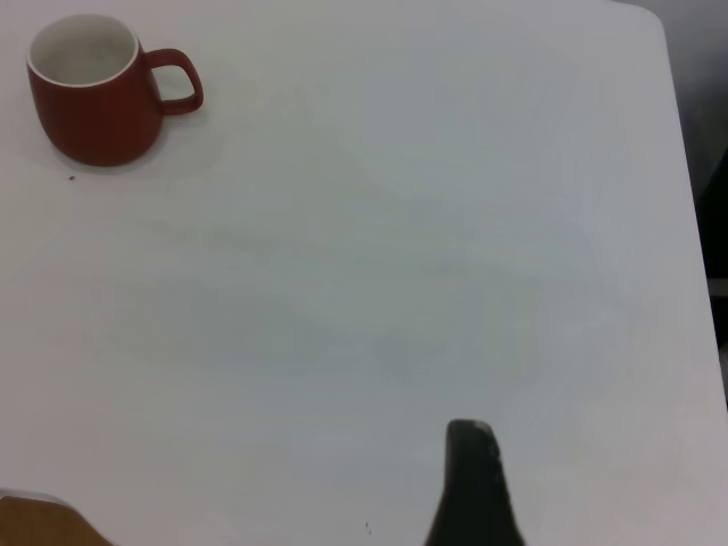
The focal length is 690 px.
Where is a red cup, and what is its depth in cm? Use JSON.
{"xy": [99, 107], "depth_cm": 50.7}
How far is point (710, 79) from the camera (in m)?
0.819
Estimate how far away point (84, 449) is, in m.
0.454
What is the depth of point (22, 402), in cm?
46.7
